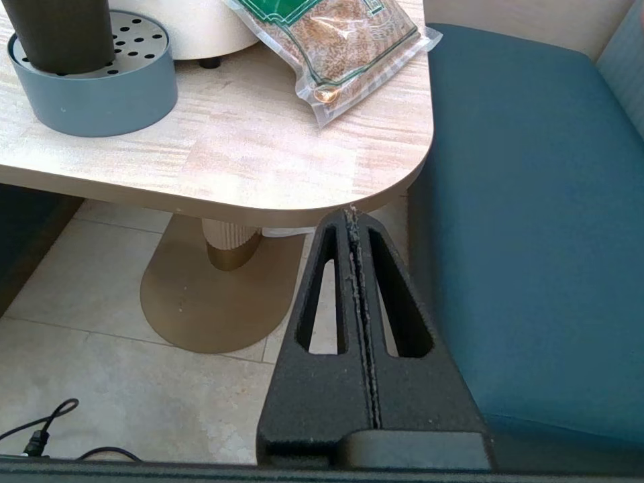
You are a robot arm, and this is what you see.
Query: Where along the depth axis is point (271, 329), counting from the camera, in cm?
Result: 97.8 cm
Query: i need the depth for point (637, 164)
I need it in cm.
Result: 90.3 cm
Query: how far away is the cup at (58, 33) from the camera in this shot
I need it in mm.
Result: 283 mm
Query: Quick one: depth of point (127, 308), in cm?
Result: 97.9 cm
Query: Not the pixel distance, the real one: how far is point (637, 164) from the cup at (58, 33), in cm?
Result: 104.2 cm
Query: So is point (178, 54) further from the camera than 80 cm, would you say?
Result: no
